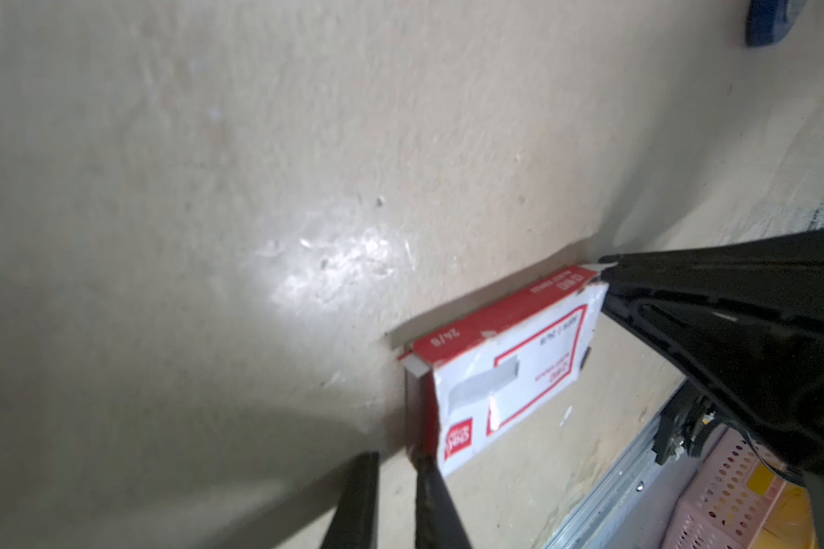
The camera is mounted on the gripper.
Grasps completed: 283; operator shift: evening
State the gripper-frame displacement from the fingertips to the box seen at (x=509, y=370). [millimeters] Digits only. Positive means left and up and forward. (-33, +19, +17)
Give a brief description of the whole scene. A small red and white cardboard box stands on a scuffed, pale surface, with black gripper parts close by. Past the edge of the surface, at the lower right, is a pink plastic basket with something yellow in it. Part of a blue object shows at the top right.
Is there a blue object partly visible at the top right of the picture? Yes, part of one is visible.
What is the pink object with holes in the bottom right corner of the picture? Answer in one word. Basket
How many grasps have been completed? 283 grasps
